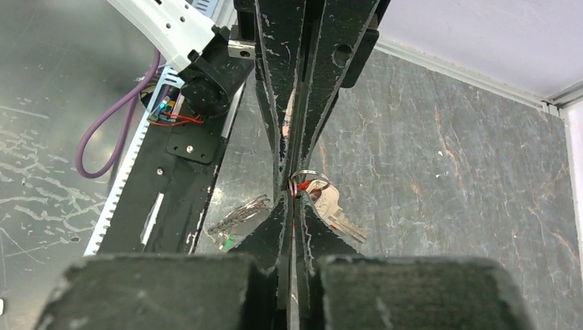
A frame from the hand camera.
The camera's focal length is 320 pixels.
Find the distance between the point at (539,168) and the camera. I need it in centimetres. Just the number.
Answer: 64.8
Find the distance between the point at (308,159) and the camera. I need it in centimetres. Just the number.
Answer: 15.5
Find the distance between the point at (234,90) and the camera. I need it in centimetres. Just the number.
Answer: 39.9
Find the distance between the point at (239,156) and the camera. I need it in centimetres. Just the number.
Answer: 50.3
Find the distance between the point at (539,283) and the camera. I need it in centimetres. Just the number.
Answer: 56.7
Find the distance between the point at (465,247) and the camera. I need it in centimetres. Just the number.
Answer: 55.2
Depth reading at the point at (242,88)? I need it in centimetres. Just the number.
Answer: 53.4
How long would a straight line from the point at (242,88) to the point at (465,247) be? I need it in centimetres. Just the number.
Answer: 47.1
